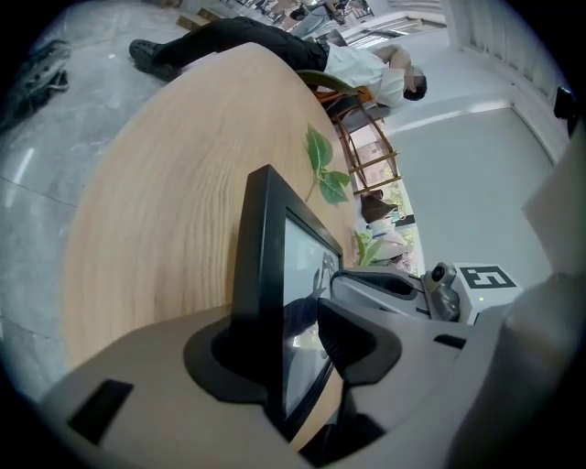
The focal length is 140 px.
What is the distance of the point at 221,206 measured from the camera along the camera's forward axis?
9.7 cm

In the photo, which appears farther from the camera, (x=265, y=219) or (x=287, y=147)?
(x=287, y=147)

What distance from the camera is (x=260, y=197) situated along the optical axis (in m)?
0.09

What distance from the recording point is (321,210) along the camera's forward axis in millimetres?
228

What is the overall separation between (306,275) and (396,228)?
4.120ft

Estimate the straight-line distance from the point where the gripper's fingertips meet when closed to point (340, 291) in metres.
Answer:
0.05

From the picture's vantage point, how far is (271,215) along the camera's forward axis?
87 mm

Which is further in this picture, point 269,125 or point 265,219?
point 269,125

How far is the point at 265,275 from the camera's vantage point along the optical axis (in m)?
0.07

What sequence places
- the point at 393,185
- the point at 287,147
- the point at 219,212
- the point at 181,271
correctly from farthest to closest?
the point at 393,185
the point at 287,147
the point at 219,212
the point at 181,271

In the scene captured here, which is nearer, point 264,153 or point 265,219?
point 265,219

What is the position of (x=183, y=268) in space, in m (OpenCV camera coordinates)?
(-0.066, 0.022, 0.070)

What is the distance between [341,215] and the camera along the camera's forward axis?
0.31 metres

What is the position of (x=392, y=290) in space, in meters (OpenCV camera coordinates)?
(0.121, 0.071, 0.142)

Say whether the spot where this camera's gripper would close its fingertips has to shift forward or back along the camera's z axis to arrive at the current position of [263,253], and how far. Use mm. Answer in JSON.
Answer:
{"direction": "back", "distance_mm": 34}

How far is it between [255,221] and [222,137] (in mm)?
94

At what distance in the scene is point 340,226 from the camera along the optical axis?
28.4 cm

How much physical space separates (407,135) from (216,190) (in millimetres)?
1825

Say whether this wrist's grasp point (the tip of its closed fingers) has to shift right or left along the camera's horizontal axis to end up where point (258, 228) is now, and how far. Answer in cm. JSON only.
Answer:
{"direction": "left", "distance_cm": 2.8}

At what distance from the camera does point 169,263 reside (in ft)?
0.21

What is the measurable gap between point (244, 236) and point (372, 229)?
1.10m

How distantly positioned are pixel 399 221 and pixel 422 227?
19.7 centimetres

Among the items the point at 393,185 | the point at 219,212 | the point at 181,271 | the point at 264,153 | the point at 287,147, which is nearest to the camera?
the point at 181,271

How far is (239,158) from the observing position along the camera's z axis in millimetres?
118

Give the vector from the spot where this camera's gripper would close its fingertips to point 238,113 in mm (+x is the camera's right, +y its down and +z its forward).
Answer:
(-71, -191, 14)

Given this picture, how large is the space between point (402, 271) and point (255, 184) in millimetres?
202

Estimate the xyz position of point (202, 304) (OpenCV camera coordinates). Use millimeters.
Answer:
(-57, 45, 73)
